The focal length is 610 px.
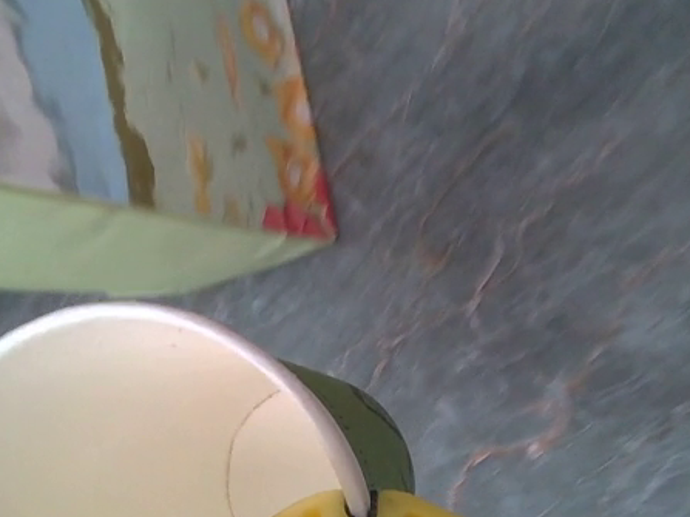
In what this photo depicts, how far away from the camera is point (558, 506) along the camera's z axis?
23.8 centimetres

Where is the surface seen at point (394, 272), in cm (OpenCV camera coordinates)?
(2.3, 0.7, 28.4)

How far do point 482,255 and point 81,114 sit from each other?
16.4 centimetres

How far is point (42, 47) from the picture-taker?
0.607ft

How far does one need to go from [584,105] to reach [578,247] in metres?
0.06

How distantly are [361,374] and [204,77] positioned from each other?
0.489 feet

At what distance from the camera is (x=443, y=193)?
27.4 centimetres

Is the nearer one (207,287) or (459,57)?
(459,57)

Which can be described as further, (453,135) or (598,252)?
(453,135)

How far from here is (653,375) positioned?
0.22m

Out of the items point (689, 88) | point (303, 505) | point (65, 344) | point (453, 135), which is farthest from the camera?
point (453, 135)

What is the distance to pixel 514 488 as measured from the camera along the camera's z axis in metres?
0.25

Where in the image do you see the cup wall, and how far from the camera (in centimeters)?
(102, 469), 13.3 centimeters

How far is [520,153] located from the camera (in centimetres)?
25.7

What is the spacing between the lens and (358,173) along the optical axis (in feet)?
0.98

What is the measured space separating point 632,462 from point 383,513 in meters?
0.19

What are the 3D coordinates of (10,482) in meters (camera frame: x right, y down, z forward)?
(-0.065, 0.043, 0.116)

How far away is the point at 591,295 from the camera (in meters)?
0.24
